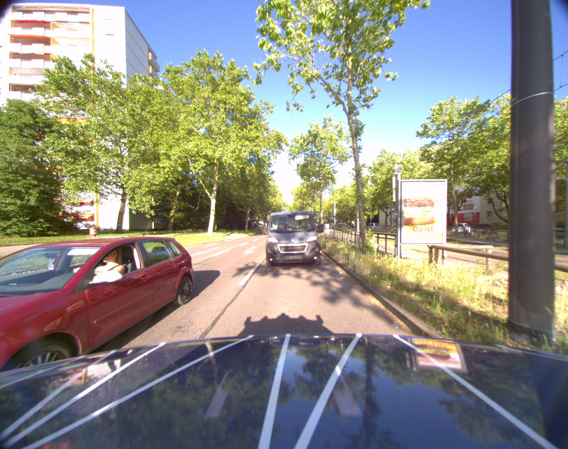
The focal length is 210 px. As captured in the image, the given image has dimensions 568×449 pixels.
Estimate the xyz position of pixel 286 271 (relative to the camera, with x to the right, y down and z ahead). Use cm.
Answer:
(12, 173, 766)

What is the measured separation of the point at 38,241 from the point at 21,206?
2.55 meters

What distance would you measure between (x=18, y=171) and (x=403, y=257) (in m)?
25.8

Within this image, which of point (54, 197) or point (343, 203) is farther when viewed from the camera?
point (343, 203)

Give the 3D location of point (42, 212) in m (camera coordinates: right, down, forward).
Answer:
(-18.79, -0.93, 16.75)

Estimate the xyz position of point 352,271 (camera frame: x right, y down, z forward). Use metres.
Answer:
(2.21, 1.51, 6.63)

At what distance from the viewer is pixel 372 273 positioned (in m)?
5.86

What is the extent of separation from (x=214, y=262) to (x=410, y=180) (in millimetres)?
28964

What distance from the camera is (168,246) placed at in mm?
4320

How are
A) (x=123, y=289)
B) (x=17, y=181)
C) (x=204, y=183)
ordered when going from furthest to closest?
1. (x=204, y=183)
2. (x=17, y=181)
3. (x=123, y=289)

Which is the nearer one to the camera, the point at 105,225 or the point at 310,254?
the point at 310,254

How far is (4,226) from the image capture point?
566 inches

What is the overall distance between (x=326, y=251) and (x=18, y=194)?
2182cm

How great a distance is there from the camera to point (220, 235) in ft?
102

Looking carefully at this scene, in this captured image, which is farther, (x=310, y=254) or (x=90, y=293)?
(x=310, y=254)

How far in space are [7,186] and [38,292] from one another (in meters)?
19.4

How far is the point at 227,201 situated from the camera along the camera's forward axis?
5052 cm

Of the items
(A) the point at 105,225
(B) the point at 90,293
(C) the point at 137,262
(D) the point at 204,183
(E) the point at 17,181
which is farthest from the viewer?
(A) the point at 105,225

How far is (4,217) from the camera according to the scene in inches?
566

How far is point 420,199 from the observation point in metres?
6.17

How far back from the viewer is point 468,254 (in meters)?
5.21

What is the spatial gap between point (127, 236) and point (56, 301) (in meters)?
24.2

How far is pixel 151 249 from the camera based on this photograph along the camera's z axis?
3813mm
